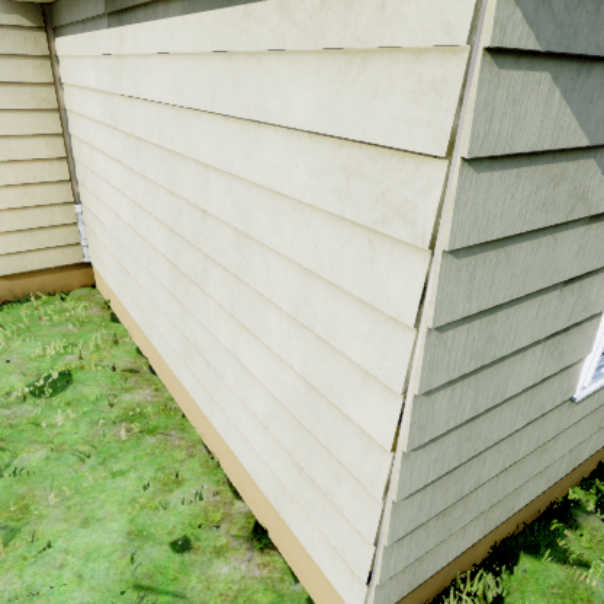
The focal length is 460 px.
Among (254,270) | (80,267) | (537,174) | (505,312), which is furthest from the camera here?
(80,267)

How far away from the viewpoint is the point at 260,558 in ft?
8.84

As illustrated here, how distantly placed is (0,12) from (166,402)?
4.00 meters

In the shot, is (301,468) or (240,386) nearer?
(301,468)

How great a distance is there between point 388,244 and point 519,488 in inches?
74.1

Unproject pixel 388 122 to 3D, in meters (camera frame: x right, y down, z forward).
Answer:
(0.24, -0.51, 1.33)

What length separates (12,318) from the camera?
16.3 ft

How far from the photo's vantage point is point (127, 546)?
269cm

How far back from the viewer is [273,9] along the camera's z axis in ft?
5.39

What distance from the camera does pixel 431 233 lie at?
4.24ft

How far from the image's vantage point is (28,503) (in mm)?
2901

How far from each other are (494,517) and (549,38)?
2271mm

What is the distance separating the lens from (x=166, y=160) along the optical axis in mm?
2815

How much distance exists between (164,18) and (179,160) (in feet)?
2.33

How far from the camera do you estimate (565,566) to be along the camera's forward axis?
280cm

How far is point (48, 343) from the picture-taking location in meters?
4.57

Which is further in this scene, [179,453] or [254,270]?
[179,453]

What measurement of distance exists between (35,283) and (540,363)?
540cm

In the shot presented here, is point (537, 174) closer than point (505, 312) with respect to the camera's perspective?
Yes

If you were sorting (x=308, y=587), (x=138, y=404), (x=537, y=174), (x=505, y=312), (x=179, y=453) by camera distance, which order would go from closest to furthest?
(x=537, y=174) → (x=505, y=312) → (x=308, y=587) → (x=179, y=453) → (x=138, y=404)

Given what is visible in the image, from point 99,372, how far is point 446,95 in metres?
3.90

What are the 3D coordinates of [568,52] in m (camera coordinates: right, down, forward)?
(0.71, -0.67, 1.29)

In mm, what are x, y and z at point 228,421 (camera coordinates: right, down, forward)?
(-473, 759, 2921)
